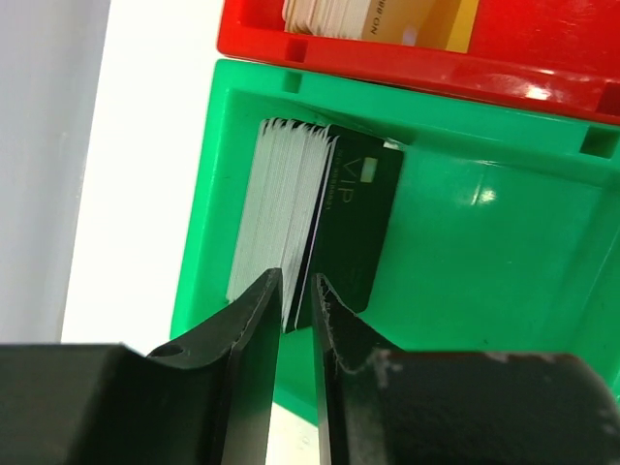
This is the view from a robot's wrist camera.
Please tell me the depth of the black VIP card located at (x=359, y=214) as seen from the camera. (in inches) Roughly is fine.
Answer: The camera is 7 inches from the black VIP card located at (x=359, y=214).
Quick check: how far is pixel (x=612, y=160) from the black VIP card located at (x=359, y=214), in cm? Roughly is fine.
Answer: Roughly 10 centimetres.
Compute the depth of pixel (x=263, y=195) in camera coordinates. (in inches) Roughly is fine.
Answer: Pixel (x=263, y=195) sits about 6 inches away.
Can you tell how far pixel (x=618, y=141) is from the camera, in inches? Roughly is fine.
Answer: Maybe 4 inches.
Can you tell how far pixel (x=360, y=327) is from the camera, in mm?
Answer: 91 millimetres.
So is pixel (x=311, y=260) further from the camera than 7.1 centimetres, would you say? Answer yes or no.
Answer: Yes
